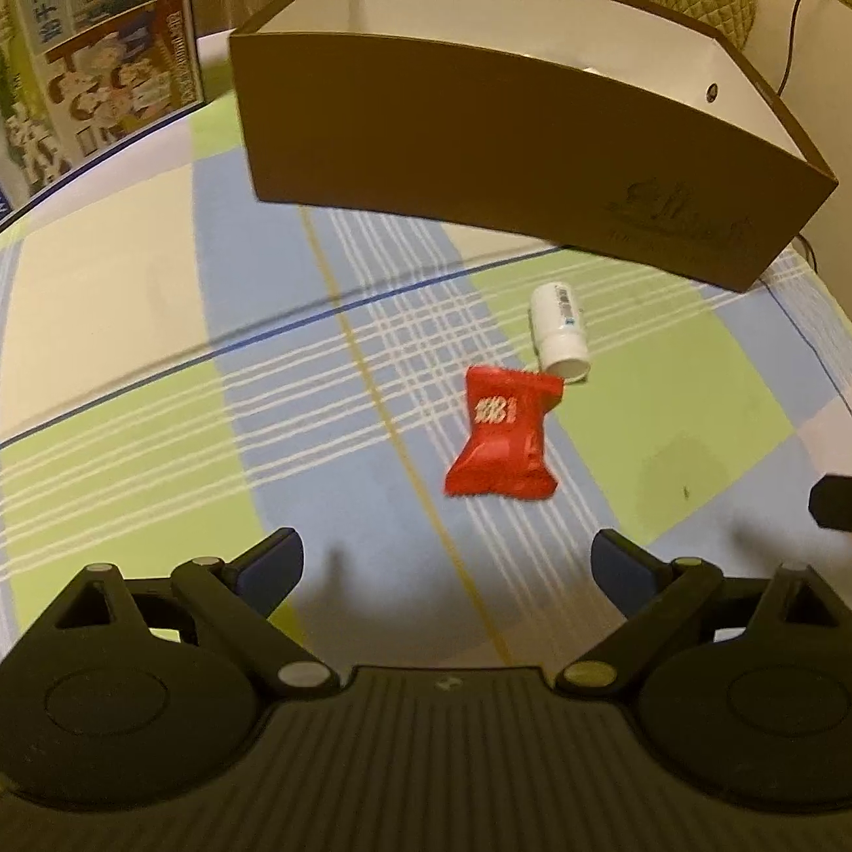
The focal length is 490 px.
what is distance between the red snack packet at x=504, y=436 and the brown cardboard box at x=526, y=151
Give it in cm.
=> 14.9 cm
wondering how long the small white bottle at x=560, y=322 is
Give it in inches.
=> 2.1 in
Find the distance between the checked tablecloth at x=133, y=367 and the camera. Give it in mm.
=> 219 mm
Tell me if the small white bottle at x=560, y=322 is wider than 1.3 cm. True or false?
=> true
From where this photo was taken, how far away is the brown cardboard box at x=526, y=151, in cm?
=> 22.4 cm
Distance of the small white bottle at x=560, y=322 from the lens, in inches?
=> 9.2 in
